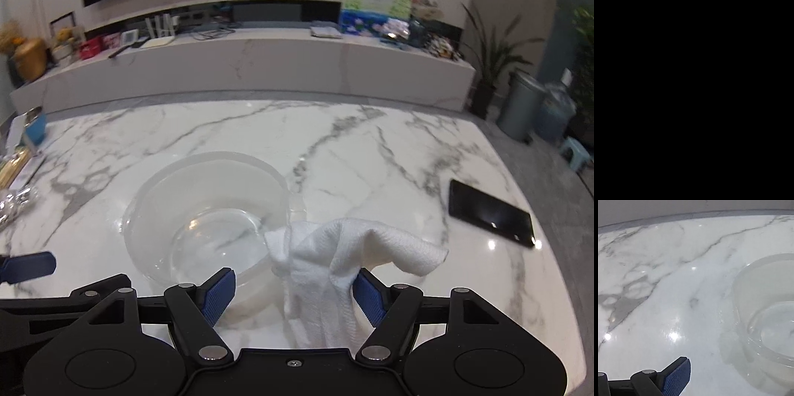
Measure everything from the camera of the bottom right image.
Is it more than 0.2 metres from the camera to the white marble table at (666, 273)? Format: JSON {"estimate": true}
What's the depth of pixel (735, 232) in this frame in meters? Format: JSON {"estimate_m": 0.500}
What distance separates pixel (618, 323) from the camera in meters? Format: JSON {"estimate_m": 0.367}
Estimate the true distance between the white marble table at (666, 273) and pixel (665, 277). Give it in meters. Format: JSON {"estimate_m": 0.010}
distance from camera to pixel (665, 277) in meters? Format: JSON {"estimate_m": 0.427}
Okay, pixel (728, 376) versus pixel (655, 298): which one's closer to the camera? Format: JSON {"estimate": "pixel (728, 376)"}
I need to know: is pixel (761, 206) over 0.9 metres from the camera? Format: JSON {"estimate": true}
